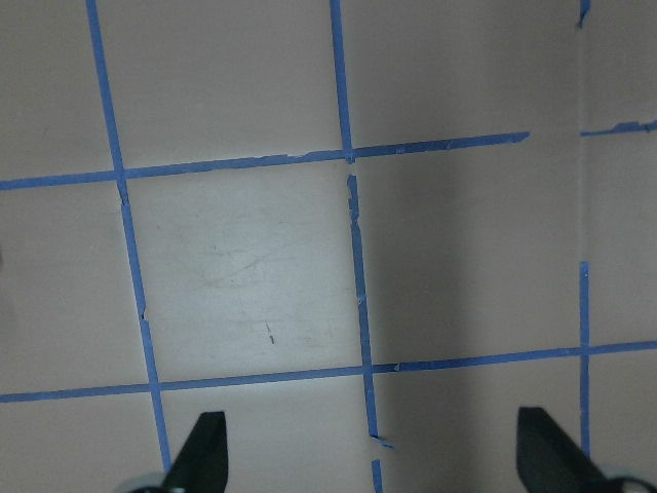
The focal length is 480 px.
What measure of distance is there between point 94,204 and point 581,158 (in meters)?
0.510

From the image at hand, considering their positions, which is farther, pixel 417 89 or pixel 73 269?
pixel 73 269

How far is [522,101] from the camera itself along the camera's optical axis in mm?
481

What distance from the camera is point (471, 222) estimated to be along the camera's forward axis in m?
0.502

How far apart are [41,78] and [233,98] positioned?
19.6 cm

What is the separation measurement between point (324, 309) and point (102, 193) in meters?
0.266

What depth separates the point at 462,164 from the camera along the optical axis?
49.2 centimetres

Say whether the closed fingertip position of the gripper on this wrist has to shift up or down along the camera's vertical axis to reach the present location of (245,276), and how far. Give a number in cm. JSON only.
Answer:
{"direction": "up", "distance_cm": 2.7}

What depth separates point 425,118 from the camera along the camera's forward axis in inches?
19.07

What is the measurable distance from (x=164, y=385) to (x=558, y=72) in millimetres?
535

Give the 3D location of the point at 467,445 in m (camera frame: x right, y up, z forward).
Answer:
(0.157, -0.226, 0.547)

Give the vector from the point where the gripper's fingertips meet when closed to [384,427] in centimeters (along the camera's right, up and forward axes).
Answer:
(4.8, -14.7, 38.4)

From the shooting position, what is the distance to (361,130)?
1.597 feet

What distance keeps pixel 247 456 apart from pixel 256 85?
412 mm

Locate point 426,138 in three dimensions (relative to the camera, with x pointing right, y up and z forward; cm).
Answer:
(9.7, 11.3, 48.8)

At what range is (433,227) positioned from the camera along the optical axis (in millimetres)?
504

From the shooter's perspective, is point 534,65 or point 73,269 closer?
point 534,65

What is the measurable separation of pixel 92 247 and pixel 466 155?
1.333 feet

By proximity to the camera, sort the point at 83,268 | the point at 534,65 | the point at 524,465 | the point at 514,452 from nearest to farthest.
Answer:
the point at 524,465 < the point at 534,65 < the point at 83,268 < the point at 514,452

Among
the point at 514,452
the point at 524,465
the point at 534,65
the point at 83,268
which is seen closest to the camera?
the point at 524,465

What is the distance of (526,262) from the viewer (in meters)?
0.509

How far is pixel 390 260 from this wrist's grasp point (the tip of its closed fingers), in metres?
0.357

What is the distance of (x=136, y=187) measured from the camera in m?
0.499

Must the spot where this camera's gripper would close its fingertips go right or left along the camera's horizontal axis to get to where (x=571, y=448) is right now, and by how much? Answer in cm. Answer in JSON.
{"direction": "right", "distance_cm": 4.7}

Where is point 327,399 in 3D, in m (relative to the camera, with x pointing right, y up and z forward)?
(-0.004, -0.170, 0.539)

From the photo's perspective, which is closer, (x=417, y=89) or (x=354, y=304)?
(x=417, y=89)

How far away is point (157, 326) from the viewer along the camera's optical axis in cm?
52.5
